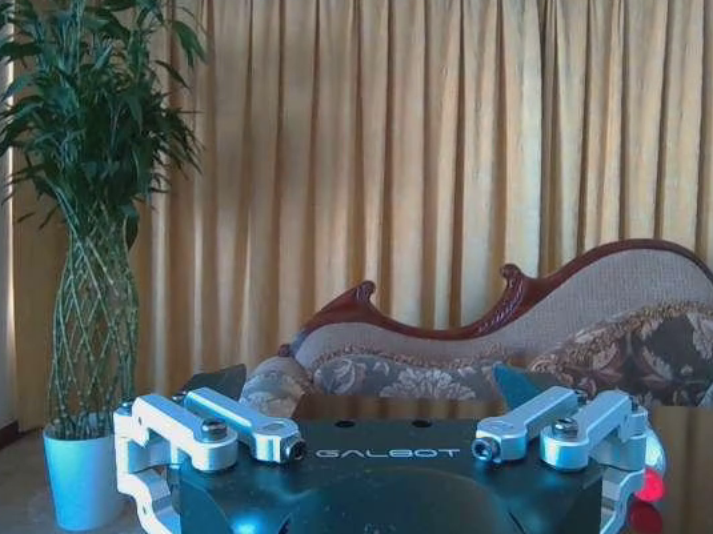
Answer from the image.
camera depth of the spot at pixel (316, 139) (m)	2.6
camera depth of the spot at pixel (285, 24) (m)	2.5
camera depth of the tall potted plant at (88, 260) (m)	1.9
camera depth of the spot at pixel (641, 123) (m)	2.5
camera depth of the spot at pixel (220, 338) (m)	2.6
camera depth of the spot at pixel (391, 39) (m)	2.5
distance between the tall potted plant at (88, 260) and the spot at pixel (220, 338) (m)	0.9
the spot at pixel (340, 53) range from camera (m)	2.5
